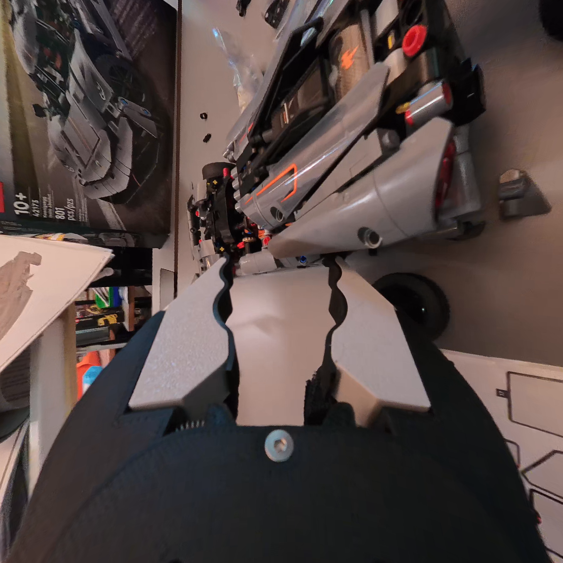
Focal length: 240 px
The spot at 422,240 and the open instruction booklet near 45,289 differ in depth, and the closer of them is the spot at 422,240.
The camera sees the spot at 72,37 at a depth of 0.330 m.
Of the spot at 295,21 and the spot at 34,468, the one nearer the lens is the spot at 295,21.
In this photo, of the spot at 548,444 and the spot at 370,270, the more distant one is the spot at 370,270.
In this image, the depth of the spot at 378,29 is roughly 0.080 m.
